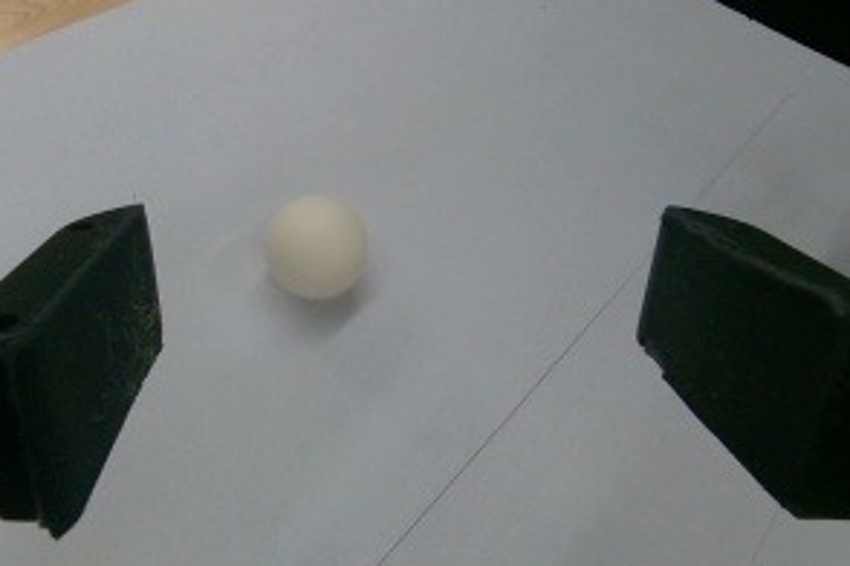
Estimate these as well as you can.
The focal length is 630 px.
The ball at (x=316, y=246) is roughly four centimetres across.
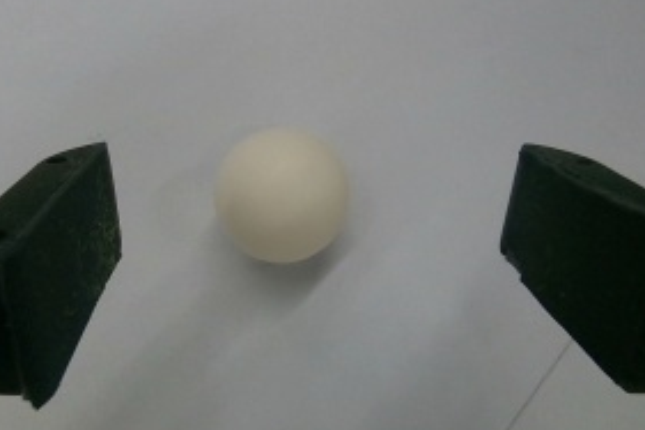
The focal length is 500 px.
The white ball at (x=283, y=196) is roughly four centimetres across.
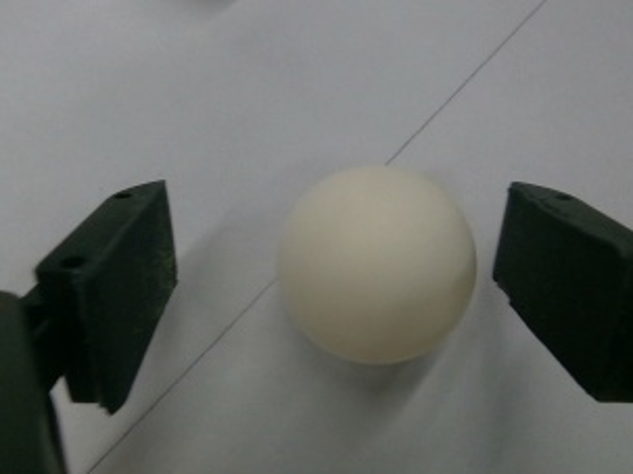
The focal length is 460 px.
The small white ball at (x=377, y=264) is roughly four centimetres across.
